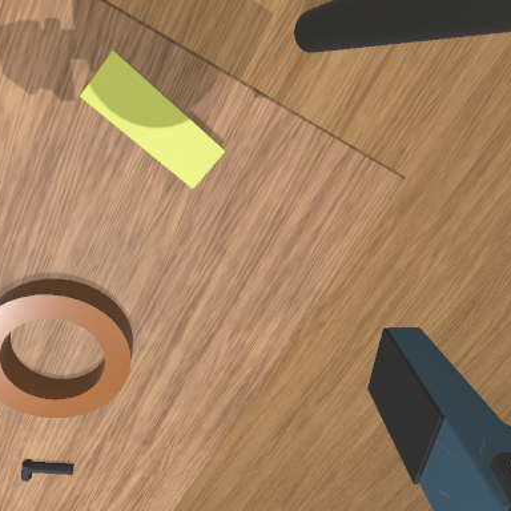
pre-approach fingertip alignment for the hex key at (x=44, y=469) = 137 millimeters to the left, then 282 millimeters down
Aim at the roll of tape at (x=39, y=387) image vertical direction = down
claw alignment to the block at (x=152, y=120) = 18 millimeters to the left, then 23 millimeters up
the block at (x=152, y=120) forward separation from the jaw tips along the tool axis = 188 millimeters
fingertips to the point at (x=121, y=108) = 35 millimeters to the left, then 30 millimeters up, then 187 millimeters forward
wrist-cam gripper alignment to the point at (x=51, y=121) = 83 millimeters to the left, then 20 millimeters up
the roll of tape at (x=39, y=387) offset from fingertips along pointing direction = 171 millimeters
